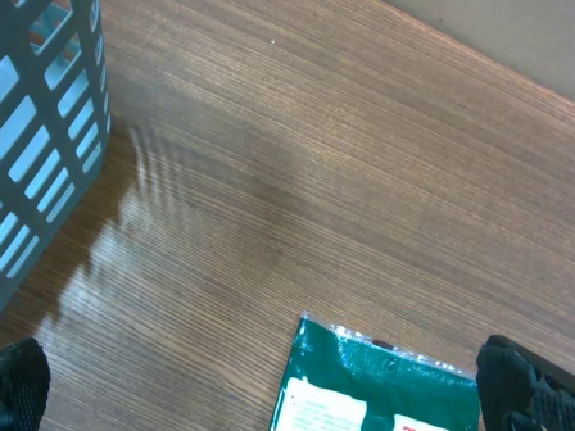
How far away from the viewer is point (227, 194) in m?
0.320

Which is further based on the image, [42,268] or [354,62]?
[354,62]

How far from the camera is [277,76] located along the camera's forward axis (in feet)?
1.207

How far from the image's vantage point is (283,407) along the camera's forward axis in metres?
0.268

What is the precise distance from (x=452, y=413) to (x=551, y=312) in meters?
0.126

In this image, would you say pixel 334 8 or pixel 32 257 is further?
pixel 334 8

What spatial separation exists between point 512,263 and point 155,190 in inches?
11.50

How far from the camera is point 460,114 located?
1.289ft

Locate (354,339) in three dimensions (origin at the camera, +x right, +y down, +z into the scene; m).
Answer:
(0.047, 0.088, 0.299)

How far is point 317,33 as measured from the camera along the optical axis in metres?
0.394

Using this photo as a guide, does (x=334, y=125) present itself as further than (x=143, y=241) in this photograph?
Yes

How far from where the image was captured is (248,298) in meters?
0.296

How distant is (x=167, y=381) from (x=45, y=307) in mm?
95

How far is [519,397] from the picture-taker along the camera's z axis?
80 millimetres

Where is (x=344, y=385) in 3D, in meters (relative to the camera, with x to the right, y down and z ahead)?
(0.038, 0.114, 0.280)

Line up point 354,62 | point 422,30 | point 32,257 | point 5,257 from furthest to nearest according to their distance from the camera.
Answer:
point 422,30 > point 354,62 > point 32,257 > point 5,257

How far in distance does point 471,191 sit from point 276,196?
0.171 meters

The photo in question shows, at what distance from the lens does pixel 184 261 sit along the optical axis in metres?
0.296

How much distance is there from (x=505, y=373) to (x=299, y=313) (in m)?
0.221

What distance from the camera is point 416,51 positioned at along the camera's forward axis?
41.0 centimetres

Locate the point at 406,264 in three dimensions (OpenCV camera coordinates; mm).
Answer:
(92, 38, 330)

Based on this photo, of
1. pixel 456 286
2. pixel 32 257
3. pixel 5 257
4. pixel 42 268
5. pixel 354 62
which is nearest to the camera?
pixel 5 257

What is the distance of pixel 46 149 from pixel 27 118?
0.029 m
